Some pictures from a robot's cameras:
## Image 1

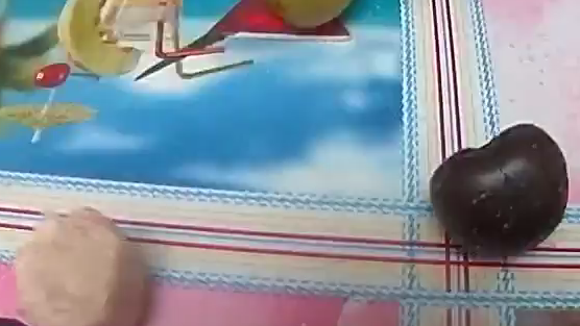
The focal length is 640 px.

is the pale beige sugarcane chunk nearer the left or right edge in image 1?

left

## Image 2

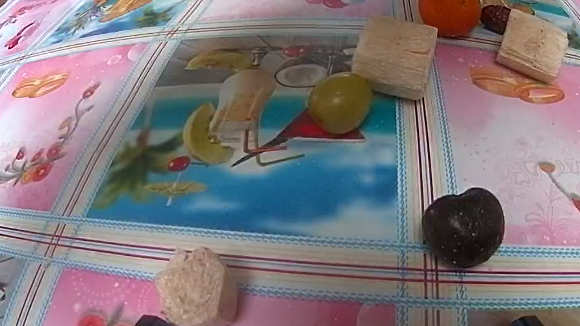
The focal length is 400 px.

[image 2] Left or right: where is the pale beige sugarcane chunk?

right

